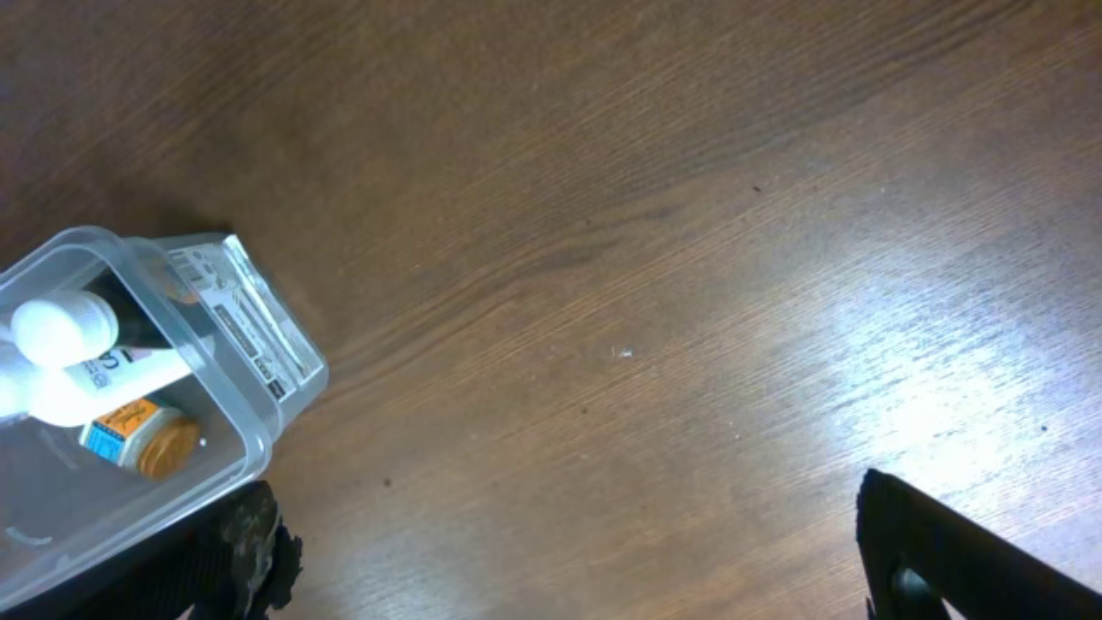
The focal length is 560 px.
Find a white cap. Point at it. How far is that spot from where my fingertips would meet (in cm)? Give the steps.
Where the fingertips would meet: pixel (544, 513), depth ≈ 9.5 cm
White cap: pixel (66, 321), depth ≈ 22.5 cm
Forward = object depth − fingertip depth = 22.5 − 9.5 = 13.0 cm
Right of the fingertips ≈ -19.5 cm
Down from the fingertips ≈ -2.9 cm
Total distance = √(forward² + right² + down²) = √(13.0² + (-19.5)² + (-2.9)²) = 23.6 cm
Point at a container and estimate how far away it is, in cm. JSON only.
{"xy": [81, 508], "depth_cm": 39.1}
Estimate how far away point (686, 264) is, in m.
0.315
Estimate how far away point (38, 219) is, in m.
0.338
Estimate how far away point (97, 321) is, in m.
0.234
